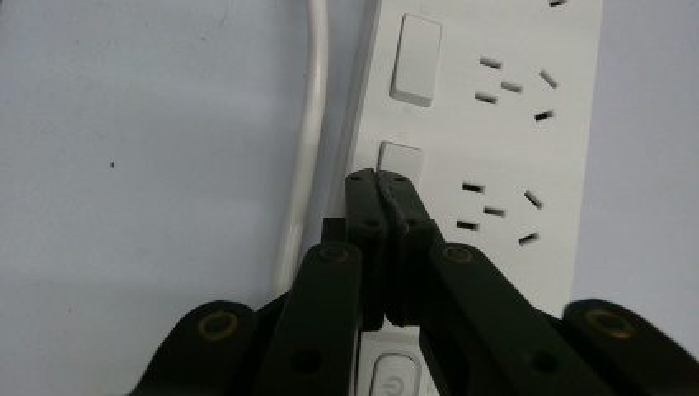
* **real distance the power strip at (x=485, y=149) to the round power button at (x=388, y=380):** 80 mm.
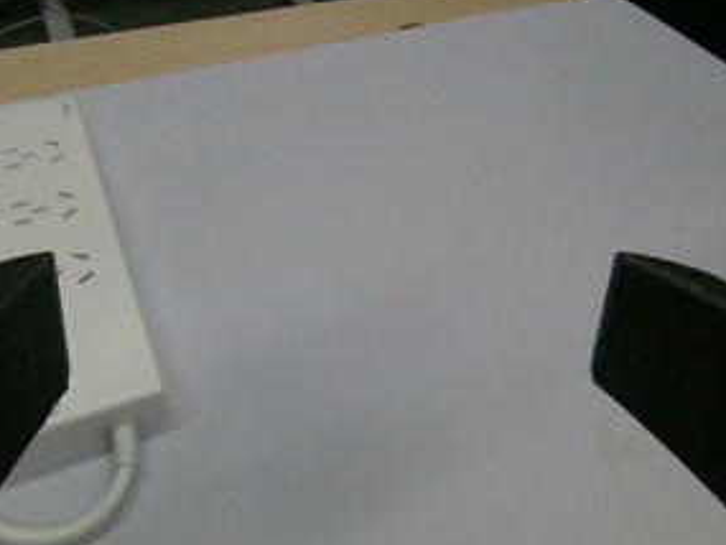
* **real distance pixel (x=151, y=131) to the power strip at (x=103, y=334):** 172 mm.
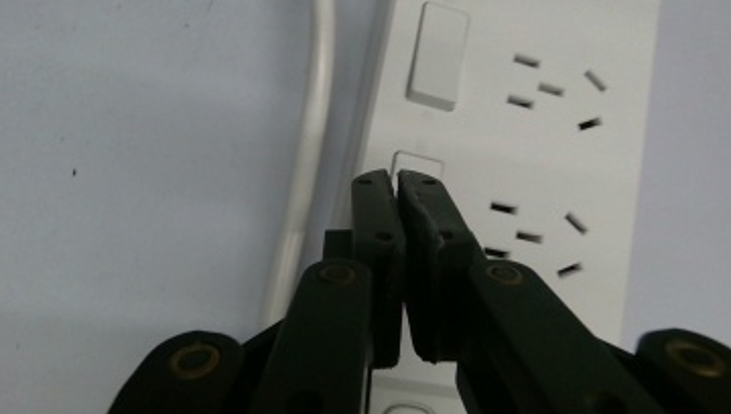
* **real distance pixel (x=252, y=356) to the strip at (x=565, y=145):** 106 mm.
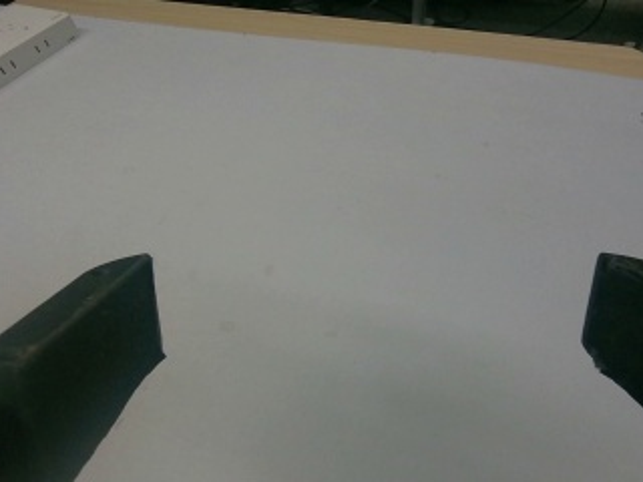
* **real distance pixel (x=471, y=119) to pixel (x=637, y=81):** 152 mm.
